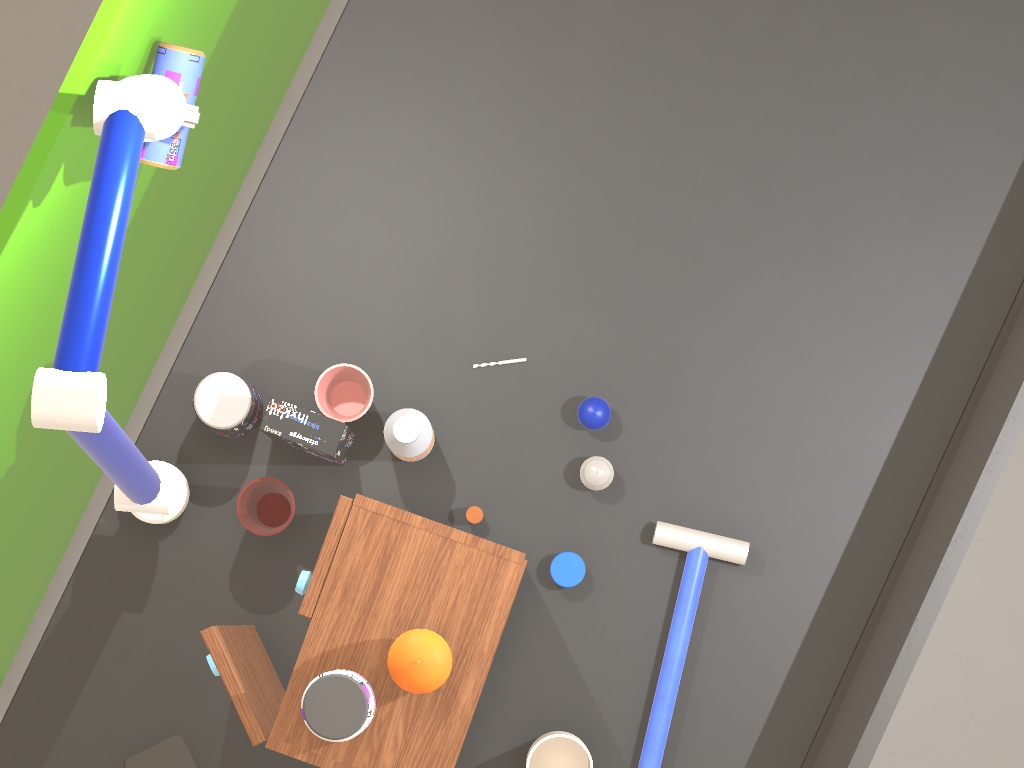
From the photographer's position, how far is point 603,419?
3.249 meters

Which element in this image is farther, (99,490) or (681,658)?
(99,490)

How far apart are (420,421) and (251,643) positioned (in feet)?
1.027

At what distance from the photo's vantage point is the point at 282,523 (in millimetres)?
3270

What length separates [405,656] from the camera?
2.749 m

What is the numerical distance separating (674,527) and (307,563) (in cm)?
43.1

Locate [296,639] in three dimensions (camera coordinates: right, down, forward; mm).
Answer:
(-251, 298, 3263)

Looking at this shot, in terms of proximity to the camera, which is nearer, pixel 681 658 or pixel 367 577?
pixel 367 577

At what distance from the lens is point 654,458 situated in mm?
3280

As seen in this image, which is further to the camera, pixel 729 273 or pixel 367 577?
pixel 729 273

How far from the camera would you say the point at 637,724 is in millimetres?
3254

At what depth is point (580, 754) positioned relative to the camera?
3.247m

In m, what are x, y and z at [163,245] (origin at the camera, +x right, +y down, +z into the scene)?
(-0.463, -0.184, 3.713)

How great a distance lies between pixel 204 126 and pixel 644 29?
2.073 feet

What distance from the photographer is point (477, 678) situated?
280.4 cm

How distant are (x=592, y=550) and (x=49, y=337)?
2.238 ft

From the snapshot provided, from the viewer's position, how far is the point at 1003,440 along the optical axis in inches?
118.44

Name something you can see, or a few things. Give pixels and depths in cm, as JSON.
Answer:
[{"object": "ball", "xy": [594, 413], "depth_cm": 324.5}, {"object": "jar", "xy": [228, 404], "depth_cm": 315.2}]
